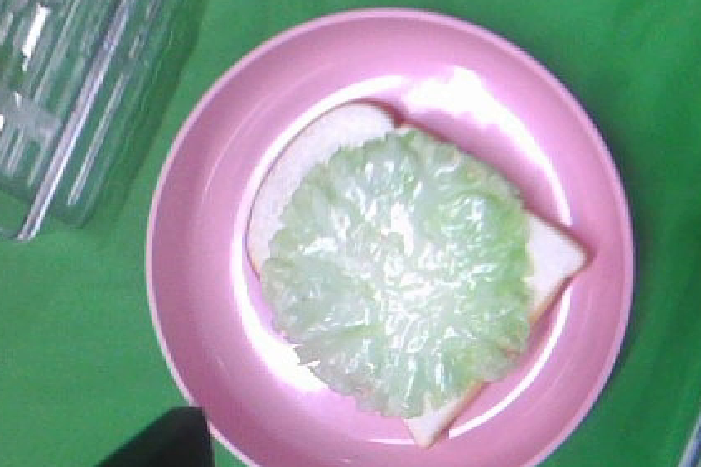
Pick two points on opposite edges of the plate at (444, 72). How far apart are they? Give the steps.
Actual span ≈ 20.7 cm
Opposite edges: (146, 260), (632, 260)
Span in pixels = 632 - 146 = 486 px
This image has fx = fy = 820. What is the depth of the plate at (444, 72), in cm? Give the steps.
Depth = focal length * actual span / span in pixels = 820 * 20.7 / 486 = 34.9 cm
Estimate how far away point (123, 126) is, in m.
0.40
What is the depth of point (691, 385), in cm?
35.9
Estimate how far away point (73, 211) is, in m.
0.40
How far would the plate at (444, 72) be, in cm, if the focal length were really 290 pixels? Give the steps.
Depth = focal length * actual span / span in pixels = 290 * 20.7 / 486 = 12.4 cm
